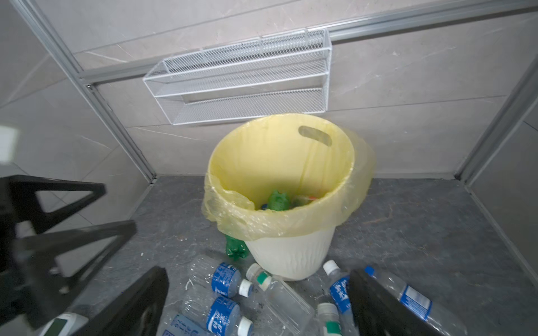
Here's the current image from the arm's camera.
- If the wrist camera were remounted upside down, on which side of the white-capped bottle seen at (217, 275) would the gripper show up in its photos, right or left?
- left
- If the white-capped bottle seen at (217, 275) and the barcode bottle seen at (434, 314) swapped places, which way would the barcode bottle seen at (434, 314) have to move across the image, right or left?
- left
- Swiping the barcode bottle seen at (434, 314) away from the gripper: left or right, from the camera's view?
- right
